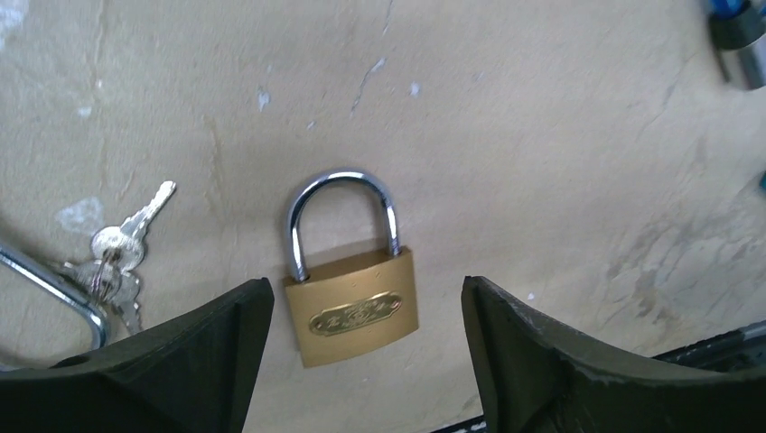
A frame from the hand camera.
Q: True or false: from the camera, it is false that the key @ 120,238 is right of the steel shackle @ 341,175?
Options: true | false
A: true
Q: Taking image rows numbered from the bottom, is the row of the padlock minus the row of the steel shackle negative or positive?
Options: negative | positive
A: negative
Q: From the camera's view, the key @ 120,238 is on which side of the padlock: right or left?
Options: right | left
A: left
